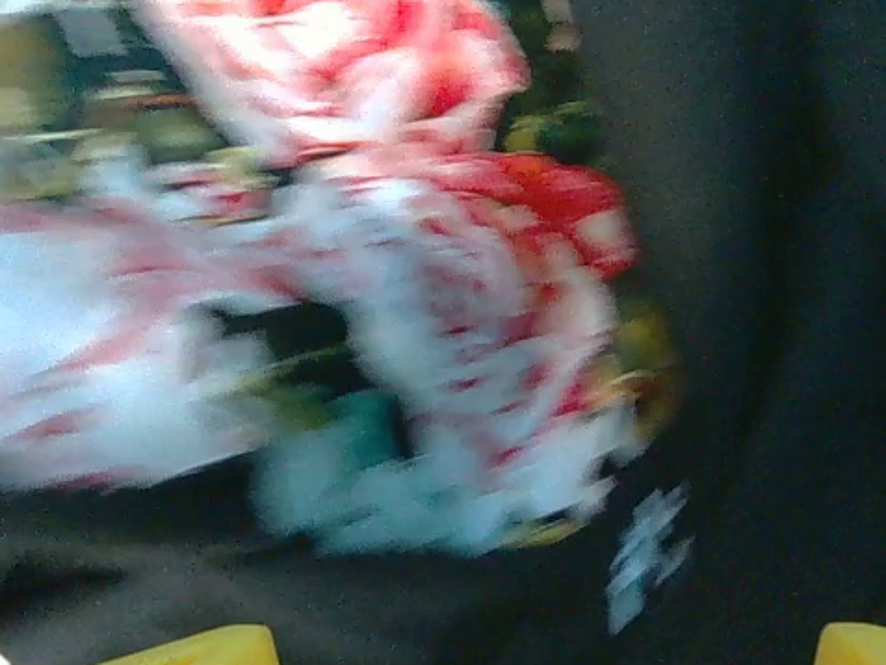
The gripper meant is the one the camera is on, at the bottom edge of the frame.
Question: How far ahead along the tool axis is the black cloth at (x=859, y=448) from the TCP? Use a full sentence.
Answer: Only counting the approach direction, the black cloth at (x=859, y=448) is forward of the fingertip plane by 8.6 cm.

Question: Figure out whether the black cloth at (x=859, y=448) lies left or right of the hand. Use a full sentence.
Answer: Aligning the TCP with the black cloth at (x=859, y=448) requires a shift to the right.

